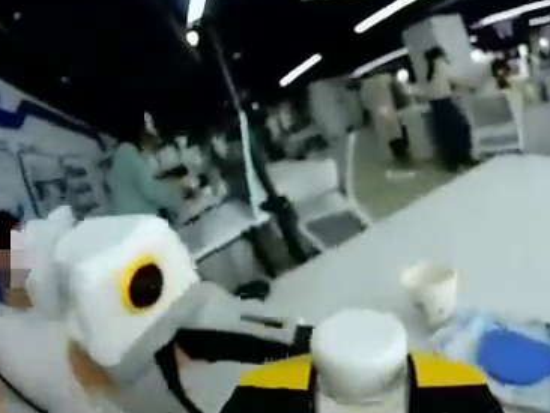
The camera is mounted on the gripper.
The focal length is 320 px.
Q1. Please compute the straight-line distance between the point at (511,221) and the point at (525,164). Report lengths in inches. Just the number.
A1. 16.0

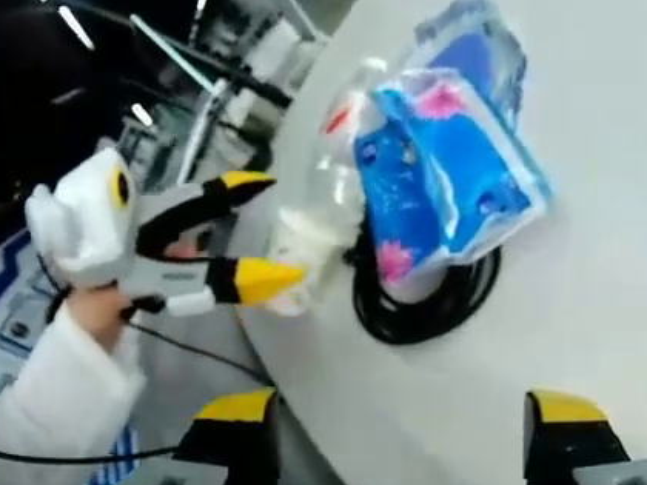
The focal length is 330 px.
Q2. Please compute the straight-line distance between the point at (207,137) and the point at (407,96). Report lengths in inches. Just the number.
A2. 20.4

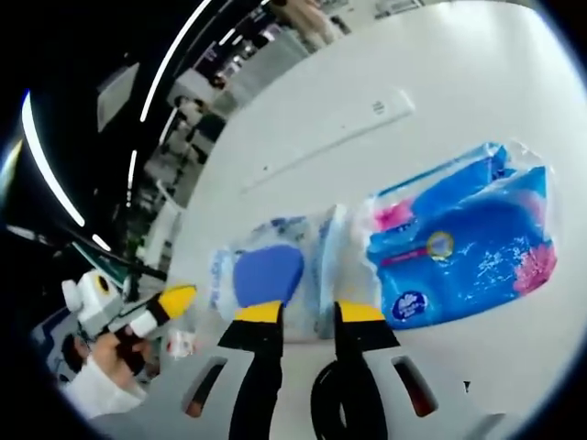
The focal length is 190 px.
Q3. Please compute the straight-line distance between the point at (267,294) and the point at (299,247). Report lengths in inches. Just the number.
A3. 2.2

